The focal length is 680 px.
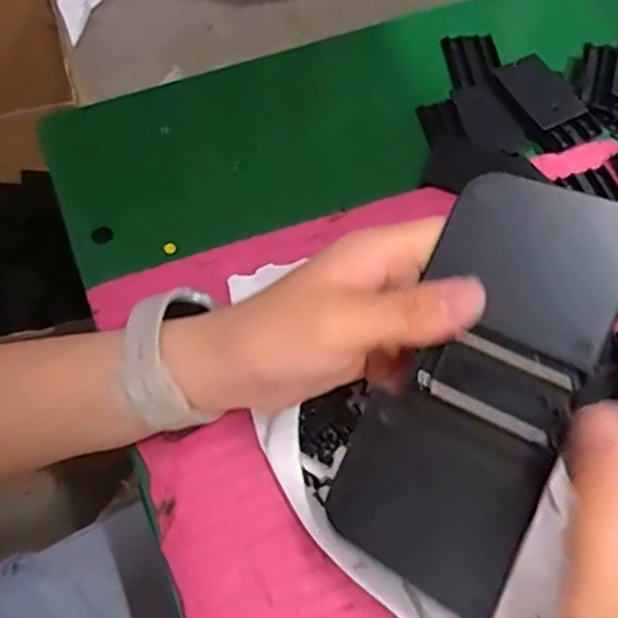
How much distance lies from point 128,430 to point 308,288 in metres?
0.128

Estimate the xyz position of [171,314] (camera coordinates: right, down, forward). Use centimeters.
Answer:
(-6.3, 0.2, 30.9)

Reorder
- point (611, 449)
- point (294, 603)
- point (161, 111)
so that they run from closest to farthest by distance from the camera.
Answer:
point (611, 449)
point (294, 603)
point (161, 111)

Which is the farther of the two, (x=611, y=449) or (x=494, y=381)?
(x=494, y=381)

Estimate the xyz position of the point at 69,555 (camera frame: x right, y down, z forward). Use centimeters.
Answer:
(-19.4, 19.8, 56.2)

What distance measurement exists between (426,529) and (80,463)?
945 millimetres

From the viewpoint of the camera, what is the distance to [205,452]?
1.118 feet

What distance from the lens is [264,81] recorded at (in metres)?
0.435

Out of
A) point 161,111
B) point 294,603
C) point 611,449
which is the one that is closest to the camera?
point 611,449

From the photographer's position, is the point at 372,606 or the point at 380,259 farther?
the point at 372,606

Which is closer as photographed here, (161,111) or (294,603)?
(294,603)

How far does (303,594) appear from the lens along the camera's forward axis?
317 millimetres

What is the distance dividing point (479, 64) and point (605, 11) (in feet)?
0.384

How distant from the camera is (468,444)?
26.6 cm

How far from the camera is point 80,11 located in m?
1.446

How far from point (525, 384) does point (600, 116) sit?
24.8cm

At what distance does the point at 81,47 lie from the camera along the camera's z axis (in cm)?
144.8

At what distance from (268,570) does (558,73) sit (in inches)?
13.97

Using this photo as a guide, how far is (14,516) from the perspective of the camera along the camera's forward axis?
1.088 m

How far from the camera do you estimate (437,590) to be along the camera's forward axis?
0.868ft

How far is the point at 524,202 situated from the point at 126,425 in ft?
0.680

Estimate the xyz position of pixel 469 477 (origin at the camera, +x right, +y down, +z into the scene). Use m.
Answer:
(0.060, 0.063, 0.266)

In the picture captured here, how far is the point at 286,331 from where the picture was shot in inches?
10.43
